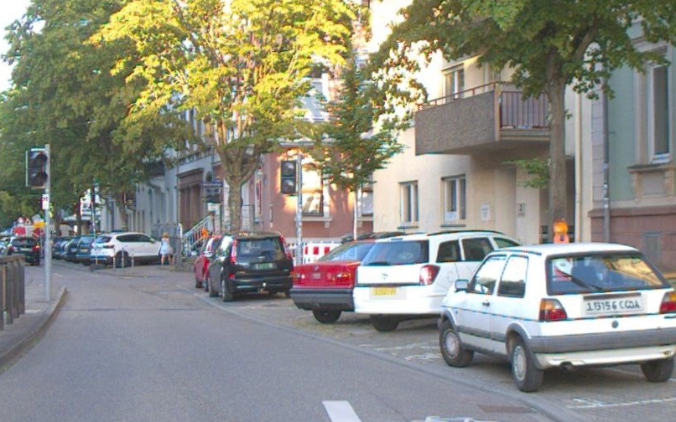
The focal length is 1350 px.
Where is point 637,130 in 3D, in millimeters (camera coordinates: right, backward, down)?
(5856, -26822, -1519)

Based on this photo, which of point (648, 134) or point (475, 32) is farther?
point (648, 134)

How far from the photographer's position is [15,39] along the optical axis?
64.1 m

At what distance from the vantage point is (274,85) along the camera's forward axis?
40.6 metres

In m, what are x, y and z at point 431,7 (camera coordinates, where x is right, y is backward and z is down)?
(1.54, -22.49, -3.20)

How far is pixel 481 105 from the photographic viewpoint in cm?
3048

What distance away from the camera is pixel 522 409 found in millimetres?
12855

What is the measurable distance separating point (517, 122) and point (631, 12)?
24.7ft

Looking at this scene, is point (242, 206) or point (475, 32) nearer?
point (475, 32)

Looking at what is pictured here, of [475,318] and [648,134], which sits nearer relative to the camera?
[475,318]

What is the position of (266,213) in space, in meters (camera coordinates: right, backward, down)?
(-2.89, -54.58, 0.10)

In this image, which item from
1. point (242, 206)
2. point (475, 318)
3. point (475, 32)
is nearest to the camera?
point (475, 318)

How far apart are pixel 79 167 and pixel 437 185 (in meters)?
32.7

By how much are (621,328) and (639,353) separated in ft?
1.10

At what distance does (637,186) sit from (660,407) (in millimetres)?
14751

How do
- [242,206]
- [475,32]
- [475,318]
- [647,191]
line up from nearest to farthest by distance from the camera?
[475,318]
[475,32]
[647,191]
[242,206]

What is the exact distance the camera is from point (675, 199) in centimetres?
2546

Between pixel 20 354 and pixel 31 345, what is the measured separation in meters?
1.47

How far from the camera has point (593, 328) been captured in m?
13.6

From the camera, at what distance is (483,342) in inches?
601

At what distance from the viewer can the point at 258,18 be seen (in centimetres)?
3907

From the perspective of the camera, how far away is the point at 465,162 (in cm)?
3534

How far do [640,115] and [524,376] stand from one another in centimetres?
1372
